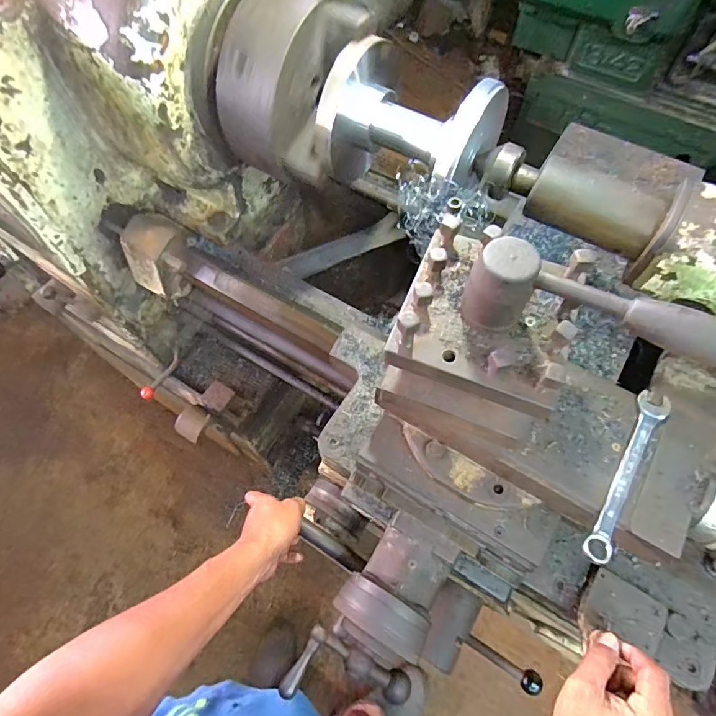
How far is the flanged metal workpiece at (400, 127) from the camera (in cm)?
55.4
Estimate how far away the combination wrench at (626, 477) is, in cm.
43.0
